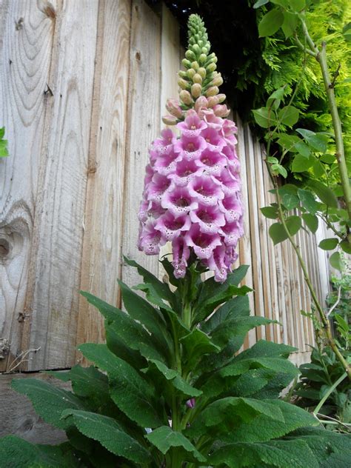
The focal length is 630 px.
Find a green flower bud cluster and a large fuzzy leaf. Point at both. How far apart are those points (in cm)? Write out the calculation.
Green flower bud cluster: pixel (198, 67), depth ≈ 110.1 cm
Large fuzzy leaf: pixel (233, 416), depth ≈ 86.4 cm
Offset in the image plane ≈ 54.2 cm
Depth offset = 110.1 - 86.4 = 23.7 cm
Straight-line distance = sqrt(offset in the image plane^2 + depth offset^2) = sqrt(54.2^2 + 23.7^2) = 59.2 cm
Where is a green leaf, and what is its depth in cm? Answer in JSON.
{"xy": [107, 435], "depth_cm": 82.9}
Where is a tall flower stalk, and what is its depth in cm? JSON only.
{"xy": [194, 170], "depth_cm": 99.5}
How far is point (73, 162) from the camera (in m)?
1.204
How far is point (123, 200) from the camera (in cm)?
131.0
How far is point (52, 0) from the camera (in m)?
1.220
